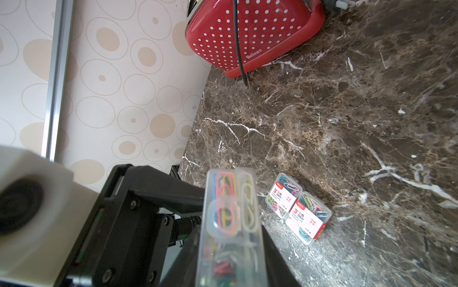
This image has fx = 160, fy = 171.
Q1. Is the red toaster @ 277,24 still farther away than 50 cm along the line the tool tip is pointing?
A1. no

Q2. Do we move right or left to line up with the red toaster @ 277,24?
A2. right

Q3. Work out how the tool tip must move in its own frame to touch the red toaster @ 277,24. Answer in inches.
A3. 3.5 right; 5.4 up; 11.6 forward

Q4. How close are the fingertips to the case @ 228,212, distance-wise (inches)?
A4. 1.4

